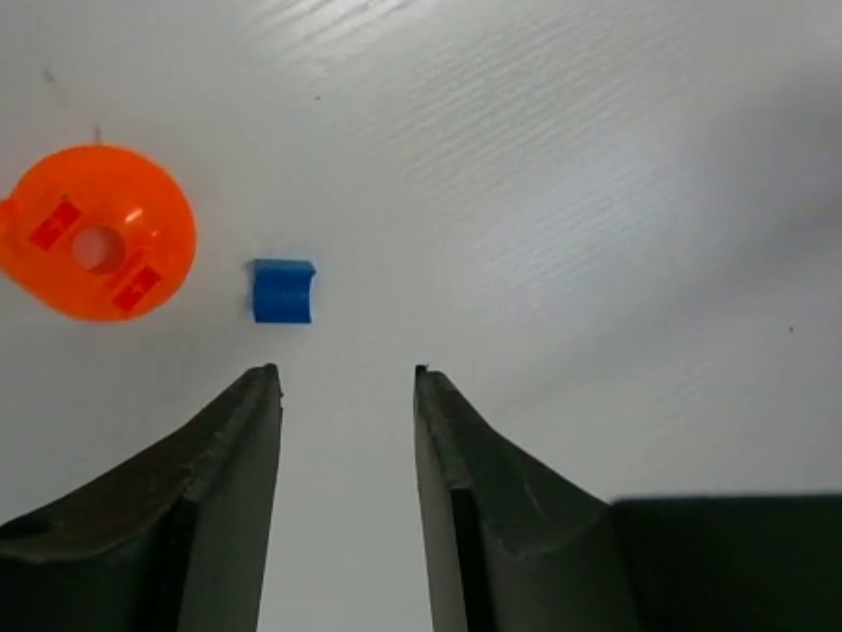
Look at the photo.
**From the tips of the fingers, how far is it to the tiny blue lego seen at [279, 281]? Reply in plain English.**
I'd put it at 2.5 in.

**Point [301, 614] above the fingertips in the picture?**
No.

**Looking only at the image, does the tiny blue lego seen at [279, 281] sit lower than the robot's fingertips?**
No.

